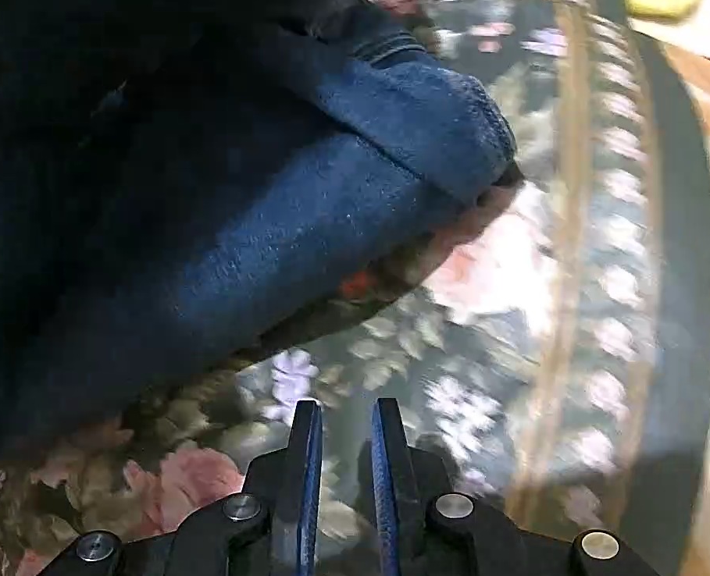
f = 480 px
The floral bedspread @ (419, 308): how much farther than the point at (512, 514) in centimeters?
4.2
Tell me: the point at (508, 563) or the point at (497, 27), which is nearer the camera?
point at (508, 563)
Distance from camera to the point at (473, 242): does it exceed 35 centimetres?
No
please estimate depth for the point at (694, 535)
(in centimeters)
10.9
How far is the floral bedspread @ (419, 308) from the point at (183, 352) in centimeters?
8.5
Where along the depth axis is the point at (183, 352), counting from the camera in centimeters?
14.9
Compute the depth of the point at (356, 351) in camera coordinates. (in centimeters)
17.6
